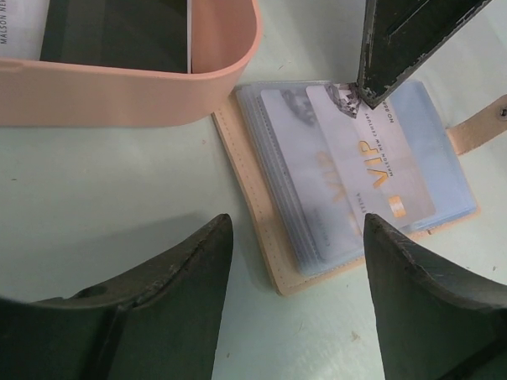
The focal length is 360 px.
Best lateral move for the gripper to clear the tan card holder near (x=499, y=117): left.
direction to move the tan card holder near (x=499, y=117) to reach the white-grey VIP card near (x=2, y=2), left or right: left
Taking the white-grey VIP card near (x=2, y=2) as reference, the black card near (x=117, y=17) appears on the right side in the photo.
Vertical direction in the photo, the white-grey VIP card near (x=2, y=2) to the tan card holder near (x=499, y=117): down.
